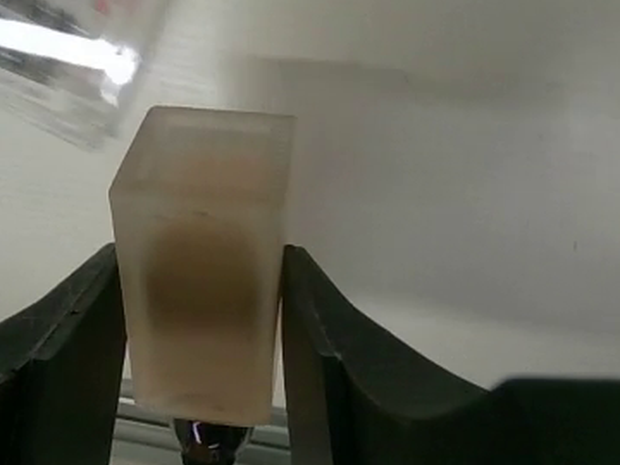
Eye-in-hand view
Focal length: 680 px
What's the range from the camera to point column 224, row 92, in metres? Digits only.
0.185
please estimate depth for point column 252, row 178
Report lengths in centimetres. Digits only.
12.9
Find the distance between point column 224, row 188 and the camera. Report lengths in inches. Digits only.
4.9
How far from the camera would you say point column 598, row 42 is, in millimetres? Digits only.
171
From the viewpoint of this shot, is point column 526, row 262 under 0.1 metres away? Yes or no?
No
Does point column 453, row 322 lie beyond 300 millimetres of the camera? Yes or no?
No
